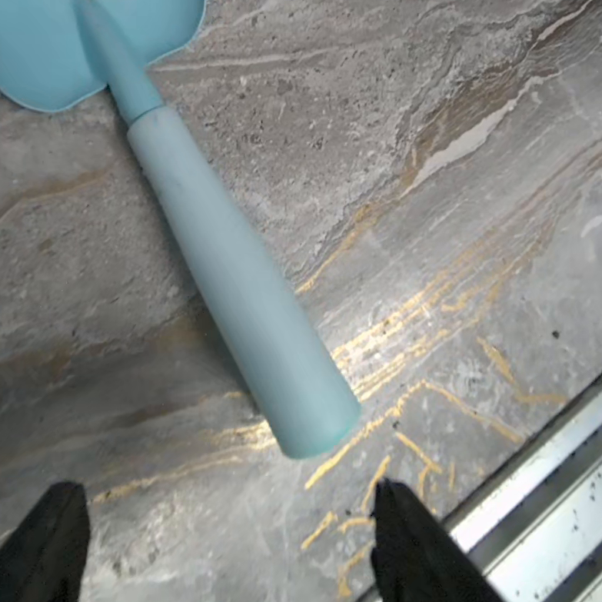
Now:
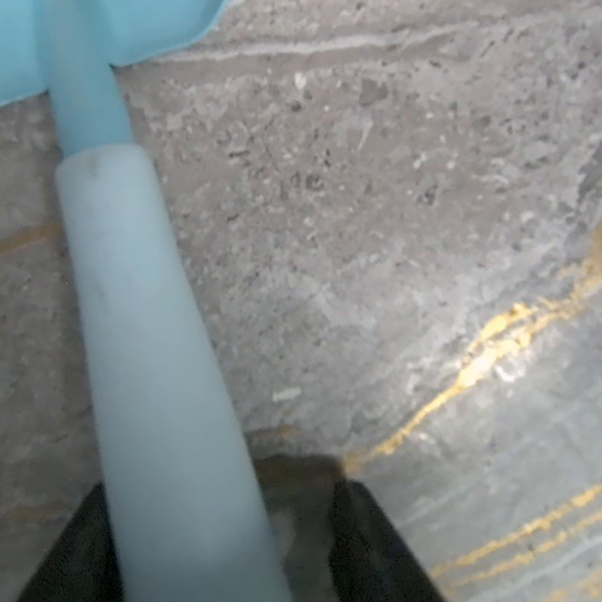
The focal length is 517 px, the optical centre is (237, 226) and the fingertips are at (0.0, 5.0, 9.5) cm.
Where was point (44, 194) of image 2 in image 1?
[95, 151]
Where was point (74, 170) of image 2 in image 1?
[144, 122]
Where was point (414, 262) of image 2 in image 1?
[313, 181]
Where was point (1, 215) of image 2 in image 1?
[66, 167]
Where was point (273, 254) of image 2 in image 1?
[234, 182]
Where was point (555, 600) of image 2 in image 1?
[399, 359]
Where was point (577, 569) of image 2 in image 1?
[409, 341]
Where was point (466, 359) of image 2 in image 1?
[343, 233]
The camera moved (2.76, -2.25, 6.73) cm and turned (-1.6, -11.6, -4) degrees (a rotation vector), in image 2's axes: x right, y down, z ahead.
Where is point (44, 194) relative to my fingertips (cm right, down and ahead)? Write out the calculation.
Same point in image 1: (95, 151)
Lens distortion: small
With the camera's turn undone = (95, 151) rotated by (1.6, 11.6, 4) degrees = (208, 133)
Shift in x = 208 - 44 = 164 px
Pixels from centre = 208 - 237 = -29 px
Depth = (focal length * move right - pixels from centre * move ahead) / shift = (517 * 2.76 - (-29) * 6.73) / 164 = (1426.92 - (-195.17)) / 164 = 1622.09 / 164 = 9.9 cm
Right of the camera = (x - centre x) * depth / focal length = (44 - 237) * 9.9 / 517 = -3.7 cm
Down from the camera = (y - centre y) * depth / focal length = (194 - 226) * 9.9 / 517 = -0.6 cm
From the fingertips = (right, down, depth) - fingertips = (-3.7, -0.6, 9.9) - (0.0, 5.0, 9.5) = (-3.7, -5.6, 0.4) cm
Between the fingers? no
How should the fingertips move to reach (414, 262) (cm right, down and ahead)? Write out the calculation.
Same point in image 1: (313, 181)
Lens distortion: small, but non-square pixels can throw off triangulation
Estimated depth ~ 10.0 cm
Right of the camera = (x - centre x) * depth / focal length = (414 - 237) * 10.0 / 517 = 3.4 cm
Down from the camera = (y - centre y) * depth / focal length = (262 - 226) * 10.0 / 517 = 0.7 cm
From the fingertips = (right, down, depth) - fingertips = (3.4, 0.7, 10.0) - (0.0, 5.0, 9.5) = (3.4, -4.3, 0.5) cm
Between the fingers? no
